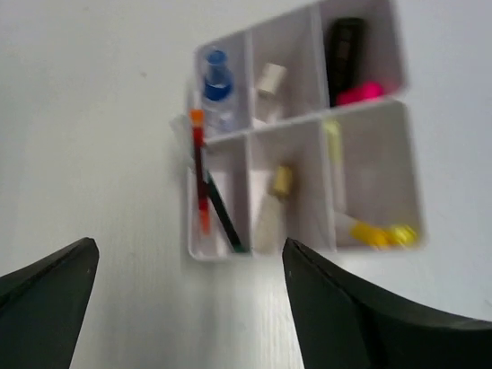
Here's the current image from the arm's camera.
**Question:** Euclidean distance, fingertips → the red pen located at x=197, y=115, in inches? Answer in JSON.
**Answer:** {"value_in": 6.5}

